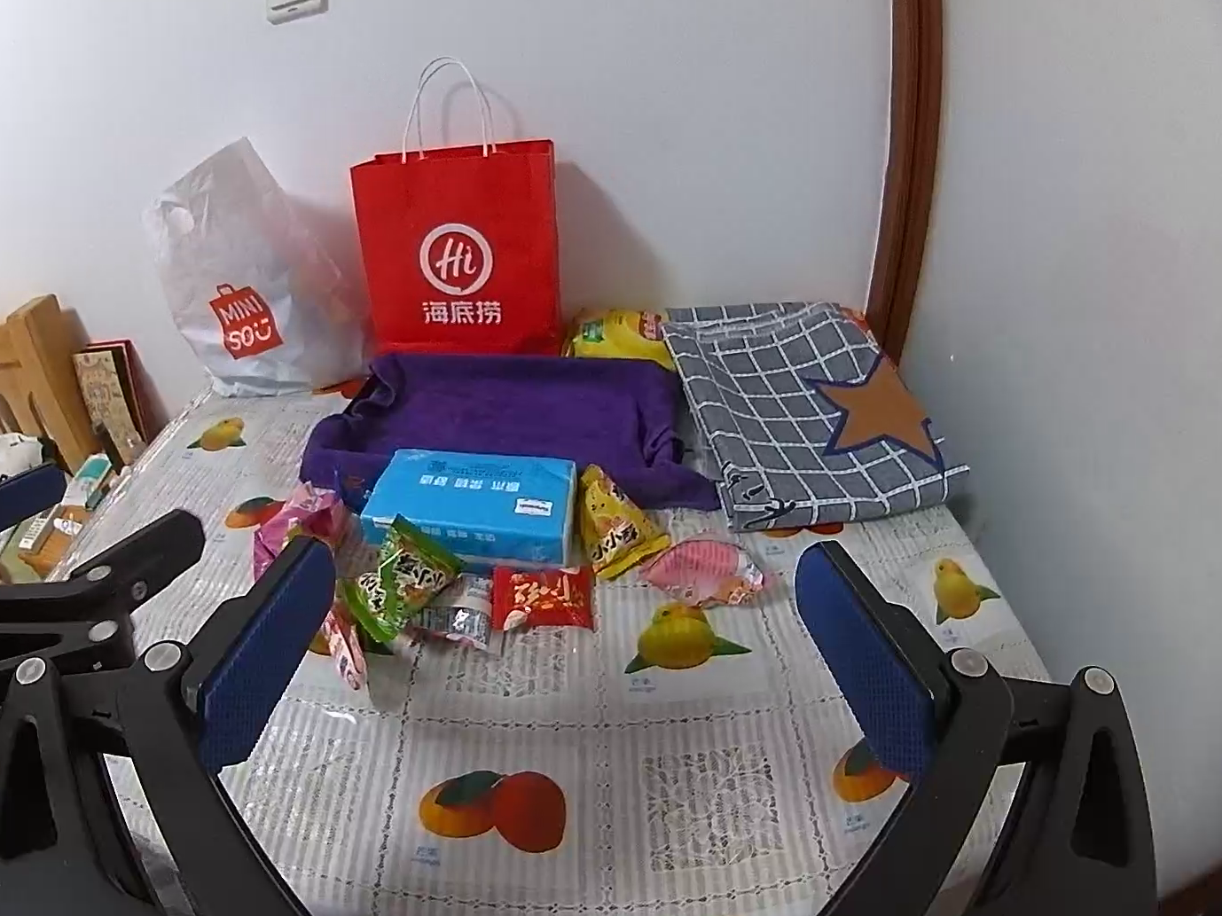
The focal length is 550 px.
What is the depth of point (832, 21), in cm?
52.5
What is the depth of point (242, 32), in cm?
52.8
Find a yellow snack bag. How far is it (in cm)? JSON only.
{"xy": [621, 536], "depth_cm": 40.2}
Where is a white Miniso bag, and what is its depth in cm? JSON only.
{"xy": [251, 288], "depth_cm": 55.6}
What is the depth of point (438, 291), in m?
0.616
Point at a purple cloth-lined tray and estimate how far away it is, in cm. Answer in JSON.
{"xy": [610, 411], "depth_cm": 58.7}
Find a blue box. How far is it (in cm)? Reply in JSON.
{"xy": [492, 508], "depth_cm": 38.6}
